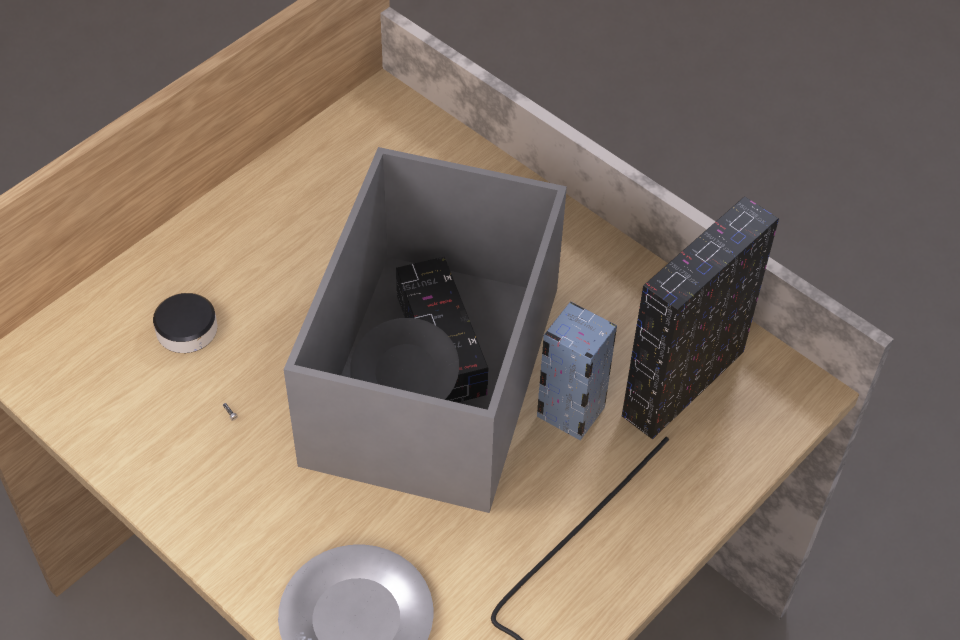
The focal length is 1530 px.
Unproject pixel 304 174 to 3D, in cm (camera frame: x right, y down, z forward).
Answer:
(-26.6, -22.0, 231.4)

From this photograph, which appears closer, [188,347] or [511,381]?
[511,381]

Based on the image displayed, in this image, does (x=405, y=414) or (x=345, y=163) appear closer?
(x=405, y=414)

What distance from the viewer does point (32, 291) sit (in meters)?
2.11

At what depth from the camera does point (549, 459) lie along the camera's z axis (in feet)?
6.61

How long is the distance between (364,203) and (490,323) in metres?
0.27

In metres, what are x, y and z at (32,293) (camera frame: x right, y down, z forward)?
(-0.619, -0.037, 2.113)

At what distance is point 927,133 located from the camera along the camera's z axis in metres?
3.33

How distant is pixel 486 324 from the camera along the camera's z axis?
2144 millimetres

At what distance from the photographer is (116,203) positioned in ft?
7.02

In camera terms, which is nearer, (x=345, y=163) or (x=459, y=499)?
(x=459, y=499)

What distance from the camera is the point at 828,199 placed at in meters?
3.21

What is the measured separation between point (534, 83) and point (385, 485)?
1.62 metres

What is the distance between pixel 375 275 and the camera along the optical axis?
7.089 ft

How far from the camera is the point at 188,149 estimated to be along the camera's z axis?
7.198 ft

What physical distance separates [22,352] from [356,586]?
595mm

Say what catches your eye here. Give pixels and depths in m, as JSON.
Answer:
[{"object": "can", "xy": [185, 322], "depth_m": 2.096}]

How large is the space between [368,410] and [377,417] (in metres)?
0.01
